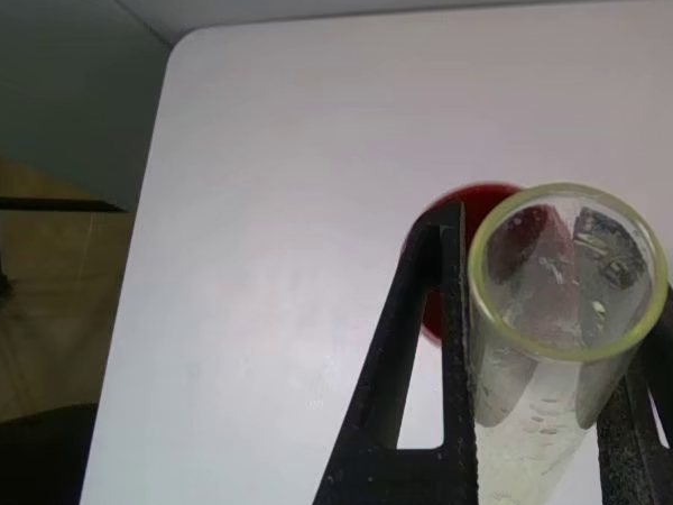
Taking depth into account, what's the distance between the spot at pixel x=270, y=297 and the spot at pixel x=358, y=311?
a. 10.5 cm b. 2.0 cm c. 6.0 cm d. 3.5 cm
c
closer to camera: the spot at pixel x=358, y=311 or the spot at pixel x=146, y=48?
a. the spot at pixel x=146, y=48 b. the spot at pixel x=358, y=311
b
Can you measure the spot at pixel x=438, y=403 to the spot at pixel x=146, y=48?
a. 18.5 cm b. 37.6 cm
b
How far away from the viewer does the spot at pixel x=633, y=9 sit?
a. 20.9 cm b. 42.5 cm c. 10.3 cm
b
